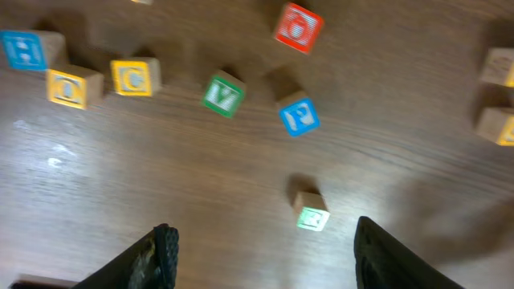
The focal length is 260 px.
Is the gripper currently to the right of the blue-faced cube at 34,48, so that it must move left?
Yes.
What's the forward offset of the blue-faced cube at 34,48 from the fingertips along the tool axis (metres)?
Depth-wise, along the approach, the blue-faced cube at 34,48 lies in front of the fingers by 0.161 metres.
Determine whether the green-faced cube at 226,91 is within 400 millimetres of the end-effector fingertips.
Yes.
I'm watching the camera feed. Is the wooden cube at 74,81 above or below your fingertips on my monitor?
In the picture, the wooden cube at 74,81 is above the fingertips.
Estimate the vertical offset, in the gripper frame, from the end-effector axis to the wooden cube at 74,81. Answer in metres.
In gripper coordinates, the vertical correction needed to align with the wooden cube at 74,81 is 0.022 metres up.
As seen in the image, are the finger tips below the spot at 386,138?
Yes.
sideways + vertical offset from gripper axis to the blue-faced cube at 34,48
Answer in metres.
The alignment correction needed for the blue-faced cube at 34,48 in the gripper's frame is 0.189 metres to the left and 0.049 metres up.
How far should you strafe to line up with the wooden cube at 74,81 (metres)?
The TCP must translate sideways to align with the wooden cube at 74,81, by 0.163 metres to the left.
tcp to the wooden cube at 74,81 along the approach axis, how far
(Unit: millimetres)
The fingertips would draw even with the wooden cube at 74,81 after a forward move of 160 millimetres.
